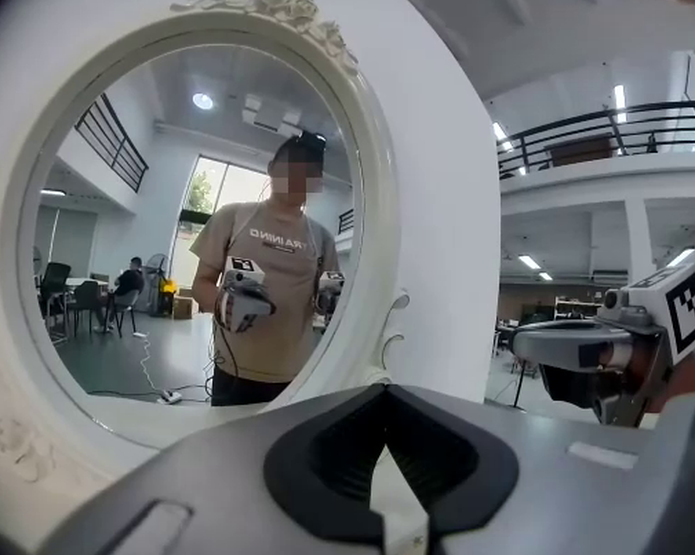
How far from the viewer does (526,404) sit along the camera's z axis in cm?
196.5

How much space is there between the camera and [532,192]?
73.24 inches

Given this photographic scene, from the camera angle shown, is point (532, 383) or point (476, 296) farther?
point (532, 383)

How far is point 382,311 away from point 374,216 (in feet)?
0.426

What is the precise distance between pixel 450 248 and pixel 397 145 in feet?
0.818

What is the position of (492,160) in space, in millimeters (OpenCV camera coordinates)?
(576, -496, 663)

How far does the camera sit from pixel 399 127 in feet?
1.118

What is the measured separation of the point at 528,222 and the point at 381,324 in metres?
3.390

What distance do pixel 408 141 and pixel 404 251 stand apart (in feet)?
0.737

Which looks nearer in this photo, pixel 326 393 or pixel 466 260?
pixel 326 393

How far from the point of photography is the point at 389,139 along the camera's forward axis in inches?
10.93

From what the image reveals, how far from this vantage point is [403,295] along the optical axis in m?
0.288

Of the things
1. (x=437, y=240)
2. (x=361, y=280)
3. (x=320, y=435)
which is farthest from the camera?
(x=437, y=240)

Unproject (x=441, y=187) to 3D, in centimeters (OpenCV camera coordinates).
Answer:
(20.7, -20.6, 41.8)

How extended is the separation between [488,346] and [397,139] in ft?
2.290

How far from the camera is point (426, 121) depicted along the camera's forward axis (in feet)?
1.280

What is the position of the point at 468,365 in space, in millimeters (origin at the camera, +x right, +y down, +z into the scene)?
(346, 260, 510)

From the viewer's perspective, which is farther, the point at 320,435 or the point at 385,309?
the point at 385,309

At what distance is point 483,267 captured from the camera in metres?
0.556

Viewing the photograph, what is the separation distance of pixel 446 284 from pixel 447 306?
52 mm

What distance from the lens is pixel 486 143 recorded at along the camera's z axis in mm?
623

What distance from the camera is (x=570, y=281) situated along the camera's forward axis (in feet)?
10.992

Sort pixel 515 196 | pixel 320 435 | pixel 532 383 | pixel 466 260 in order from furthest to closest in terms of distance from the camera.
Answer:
pixel 532 383
pixel 515 196
pixel 466 260
pixel 320 435
